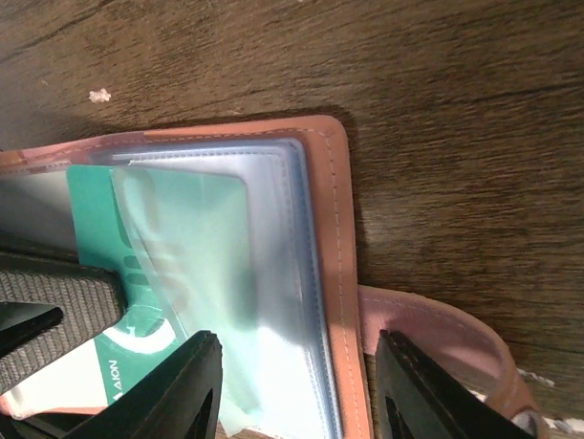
Find the card holder. Give the pixel, then the depth in millimetres. Don't guess: give "none" if it isn't shown.
=> (328, 257), 90mm
Where in the image can you see a teal credit card? Don't guess: give "none" if it isn't shown.
=> (98, 219)
I'm trying to figure out if the surface at (364, 57) or the surface at (113, 182) is closer to the camera. Which?
=> The surface at (364, 57).
